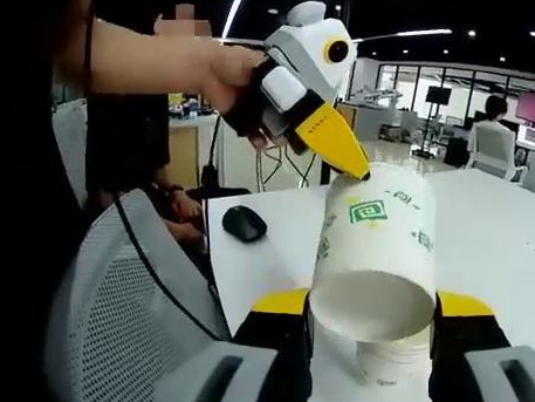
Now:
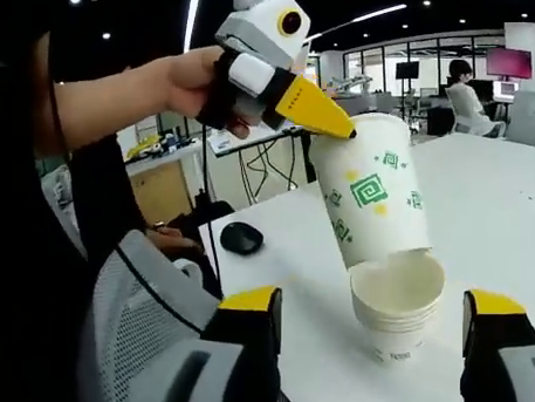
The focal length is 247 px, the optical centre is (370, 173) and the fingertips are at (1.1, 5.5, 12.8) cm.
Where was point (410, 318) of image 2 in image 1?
[403, 351]
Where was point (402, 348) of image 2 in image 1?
[390, 376]
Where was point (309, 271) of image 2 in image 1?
[306, 273]
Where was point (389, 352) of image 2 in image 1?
[376, 377]
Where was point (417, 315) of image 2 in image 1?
[410, 351]
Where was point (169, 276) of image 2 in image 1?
[162, 243]
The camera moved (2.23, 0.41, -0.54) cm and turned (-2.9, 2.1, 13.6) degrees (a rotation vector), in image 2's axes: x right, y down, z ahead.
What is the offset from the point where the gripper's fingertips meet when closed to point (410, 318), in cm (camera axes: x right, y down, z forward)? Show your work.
Match in image 1: (403, 351)
Lens distortion: too large to triangulate
Depth ≈ 14.7 cm
Right of the camera ≈ 2.7 cm
Down from the camera ≈ 9.9 cm
Offset = (right, down, depth) - fingertips = (2.7, 9.9, 14.7) - (1.1, 5.5, 12.8) = (1.6, 4.4, 1.9) cm
Would the fingertips close on that exact spot? no
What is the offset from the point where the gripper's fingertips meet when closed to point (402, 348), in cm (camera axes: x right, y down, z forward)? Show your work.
Match in image 1: (390, 376)
Lens distortion: too large to triangulate
Depth ≈ 16.7 cm
Right of the camera ≈ 2.6 cm
Down from the camera ≈ 14.5 cm
Offset = (right, down, depth) - fingertips = (2.6, 14.5, 16.7) - (1.1, 5.5, 12.8) = (1.5, 9.0, 3.9) cm
Would the fingertips close on that exact spot? no
